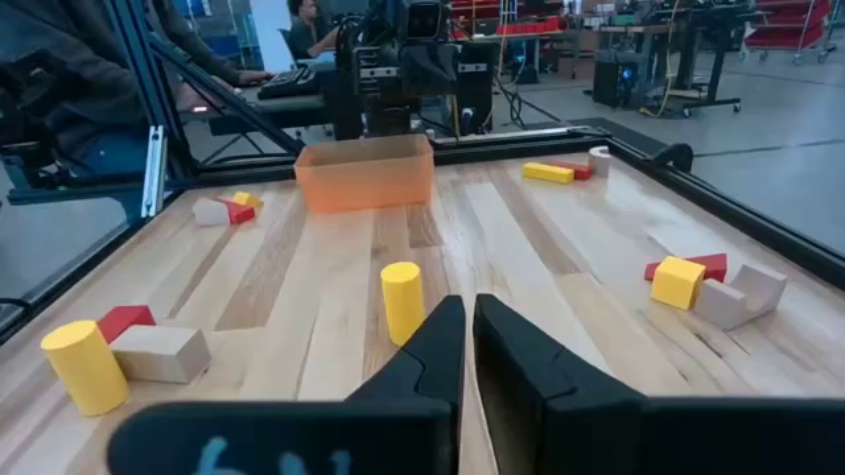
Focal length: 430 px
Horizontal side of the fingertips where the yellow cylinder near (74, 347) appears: left
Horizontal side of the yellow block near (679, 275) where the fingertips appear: left
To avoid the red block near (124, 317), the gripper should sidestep right.
